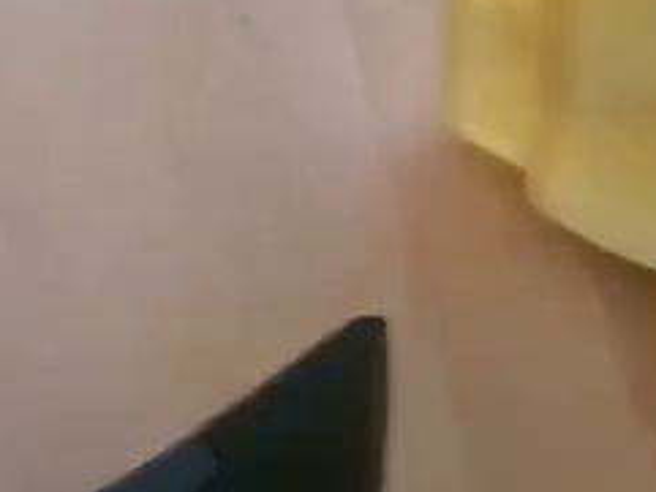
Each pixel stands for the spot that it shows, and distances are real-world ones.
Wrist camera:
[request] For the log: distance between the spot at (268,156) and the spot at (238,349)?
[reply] 44 mm
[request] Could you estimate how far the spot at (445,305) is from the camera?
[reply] 182 mm
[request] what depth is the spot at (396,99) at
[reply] 207 mm
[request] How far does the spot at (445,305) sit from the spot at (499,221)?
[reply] 30 mm
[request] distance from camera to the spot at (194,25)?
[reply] 194 mm
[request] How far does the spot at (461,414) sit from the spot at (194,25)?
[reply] 99 mm
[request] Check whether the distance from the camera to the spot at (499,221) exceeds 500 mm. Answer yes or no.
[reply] no
